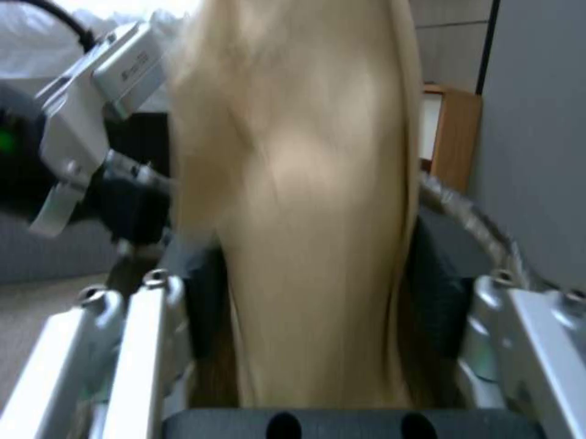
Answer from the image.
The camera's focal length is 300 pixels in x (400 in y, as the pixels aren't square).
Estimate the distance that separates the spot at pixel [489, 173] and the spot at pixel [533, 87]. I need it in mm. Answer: My estimate is 229 mm.
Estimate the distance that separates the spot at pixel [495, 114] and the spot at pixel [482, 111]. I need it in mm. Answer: My estimate is 40 mm.
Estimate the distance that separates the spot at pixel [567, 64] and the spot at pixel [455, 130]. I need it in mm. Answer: My estimate is 327 mm.
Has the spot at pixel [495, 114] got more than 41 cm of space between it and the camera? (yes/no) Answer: Yes.
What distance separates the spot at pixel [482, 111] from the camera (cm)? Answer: The spot at pixel [482, 111] sits about 102.2 cm away.
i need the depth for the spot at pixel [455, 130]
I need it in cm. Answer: The camera is 89.6 cm from the spot at pixel [455, 130].
